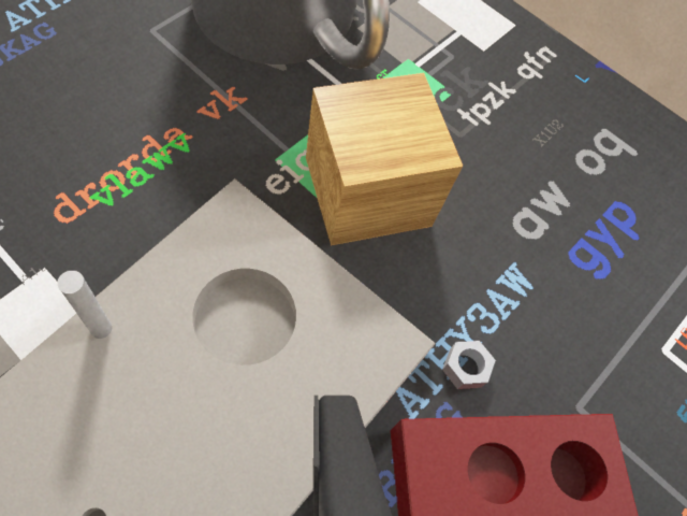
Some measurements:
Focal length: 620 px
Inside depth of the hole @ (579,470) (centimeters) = 1.6
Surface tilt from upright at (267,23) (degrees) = 4
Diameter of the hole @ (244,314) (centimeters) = 3.9
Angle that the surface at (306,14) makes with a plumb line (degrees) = 4
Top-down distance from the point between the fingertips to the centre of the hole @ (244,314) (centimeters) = 6.9
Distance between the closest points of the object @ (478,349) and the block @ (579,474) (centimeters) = 1.5
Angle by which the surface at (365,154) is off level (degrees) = 0
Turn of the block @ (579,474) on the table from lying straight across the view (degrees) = 4
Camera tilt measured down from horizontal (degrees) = 63
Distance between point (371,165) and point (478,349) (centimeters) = 8.1
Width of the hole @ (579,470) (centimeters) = 1.9
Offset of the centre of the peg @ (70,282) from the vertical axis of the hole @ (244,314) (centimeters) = 5.2
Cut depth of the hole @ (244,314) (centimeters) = 0.9
